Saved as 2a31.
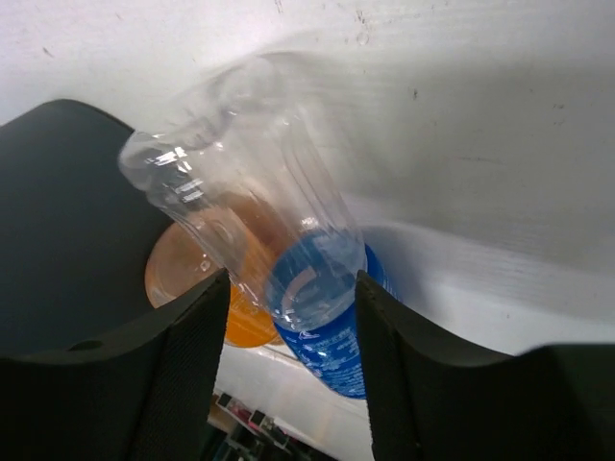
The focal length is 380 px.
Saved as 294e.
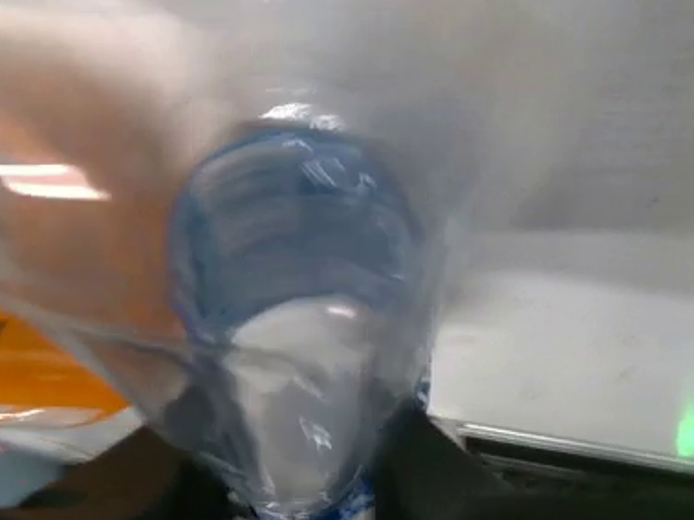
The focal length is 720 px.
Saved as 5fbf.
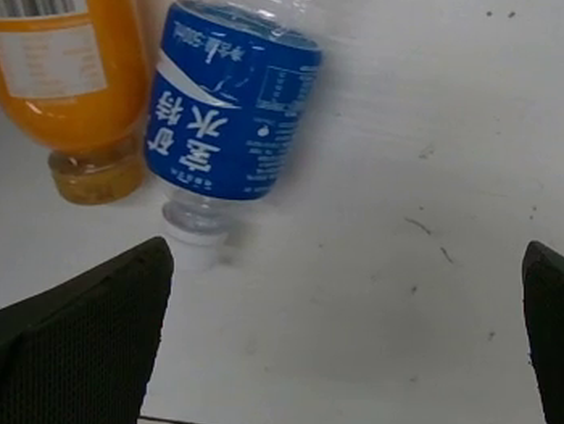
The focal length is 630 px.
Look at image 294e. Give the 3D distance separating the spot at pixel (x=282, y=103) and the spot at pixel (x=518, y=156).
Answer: 4.5cm
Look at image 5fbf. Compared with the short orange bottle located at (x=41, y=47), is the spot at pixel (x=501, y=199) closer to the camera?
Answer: no
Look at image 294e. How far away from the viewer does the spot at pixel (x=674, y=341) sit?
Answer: Close to 19.1cm.
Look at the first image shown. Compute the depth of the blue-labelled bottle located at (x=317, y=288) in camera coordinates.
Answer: It's 15.4cm away.
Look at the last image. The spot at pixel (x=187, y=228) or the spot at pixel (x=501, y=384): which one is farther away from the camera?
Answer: That's the spot at pixel (x=501, y=384).
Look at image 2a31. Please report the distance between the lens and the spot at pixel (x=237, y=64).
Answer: Maybe 14.8cm.
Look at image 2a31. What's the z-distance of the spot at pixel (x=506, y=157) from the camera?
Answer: Looks like 12.4cm.
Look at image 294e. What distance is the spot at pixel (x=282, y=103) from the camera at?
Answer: Its depth is about 13.3cm.
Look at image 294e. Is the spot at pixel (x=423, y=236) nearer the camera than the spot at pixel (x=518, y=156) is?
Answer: no
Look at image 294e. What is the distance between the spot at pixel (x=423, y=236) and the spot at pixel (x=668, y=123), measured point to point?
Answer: 6.5cm or so.
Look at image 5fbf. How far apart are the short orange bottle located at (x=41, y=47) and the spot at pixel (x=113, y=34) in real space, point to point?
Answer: That's roughly 2.7cm.
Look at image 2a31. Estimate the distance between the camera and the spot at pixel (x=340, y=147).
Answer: About 15.6cm.
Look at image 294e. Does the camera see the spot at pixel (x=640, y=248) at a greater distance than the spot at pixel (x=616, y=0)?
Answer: yes
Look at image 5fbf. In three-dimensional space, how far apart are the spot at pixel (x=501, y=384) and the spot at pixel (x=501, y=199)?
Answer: Just about 11.1cm.
